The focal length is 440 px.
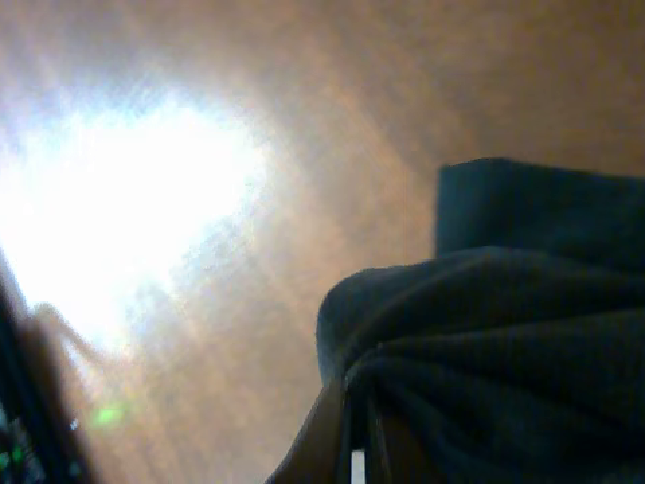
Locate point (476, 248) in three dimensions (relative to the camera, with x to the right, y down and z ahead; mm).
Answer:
(71, 3, 195)

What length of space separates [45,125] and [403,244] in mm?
278

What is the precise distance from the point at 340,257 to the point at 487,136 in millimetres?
95

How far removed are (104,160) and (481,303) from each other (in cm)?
26.0

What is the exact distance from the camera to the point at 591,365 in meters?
0.164

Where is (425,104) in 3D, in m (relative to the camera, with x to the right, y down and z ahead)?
(0.051, -0.068, 0.211)

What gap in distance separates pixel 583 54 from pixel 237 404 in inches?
10.01

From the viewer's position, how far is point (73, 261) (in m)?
0.317

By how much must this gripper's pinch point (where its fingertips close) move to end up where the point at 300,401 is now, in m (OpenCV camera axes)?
(-0.019, 0.053, 0.148)

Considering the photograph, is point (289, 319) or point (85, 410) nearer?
point (289, 319)

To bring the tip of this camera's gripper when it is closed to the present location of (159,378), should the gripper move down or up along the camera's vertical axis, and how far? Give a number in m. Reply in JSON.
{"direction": "down", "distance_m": 0.052}

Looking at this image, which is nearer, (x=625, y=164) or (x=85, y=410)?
(x=625, y=164)

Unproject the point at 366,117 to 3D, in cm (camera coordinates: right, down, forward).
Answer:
(2.3, -6.4, 22.5)

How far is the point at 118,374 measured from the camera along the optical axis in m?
0.300

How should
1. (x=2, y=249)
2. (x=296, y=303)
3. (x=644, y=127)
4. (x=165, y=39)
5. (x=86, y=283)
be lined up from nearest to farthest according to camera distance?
1. (x=644, y=127)
2. (x=296, y=303)
3. (x=165, y=39)
4. (x=86, y=283)
5. (x=2, y=249)

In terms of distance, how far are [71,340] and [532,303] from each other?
302 millimetres

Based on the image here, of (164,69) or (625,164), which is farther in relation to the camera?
(164,69)

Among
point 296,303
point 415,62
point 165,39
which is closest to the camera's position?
point 415,62

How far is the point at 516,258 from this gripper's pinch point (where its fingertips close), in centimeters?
11.7

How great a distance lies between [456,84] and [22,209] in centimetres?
32.1

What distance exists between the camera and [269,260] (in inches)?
9.85

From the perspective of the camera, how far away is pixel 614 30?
17.6 centimetres

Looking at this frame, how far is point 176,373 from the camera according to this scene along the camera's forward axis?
279 mm

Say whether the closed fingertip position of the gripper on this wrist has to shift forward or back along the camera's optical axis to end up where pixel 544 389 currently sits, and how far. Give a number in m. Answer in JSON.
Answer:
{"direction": "forward", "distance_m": 0.074}

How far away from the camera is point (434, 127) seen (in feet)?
0.688

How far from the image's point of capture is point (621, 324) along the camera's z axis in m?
0.162

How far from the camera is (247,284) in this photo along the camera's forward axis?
0.256m
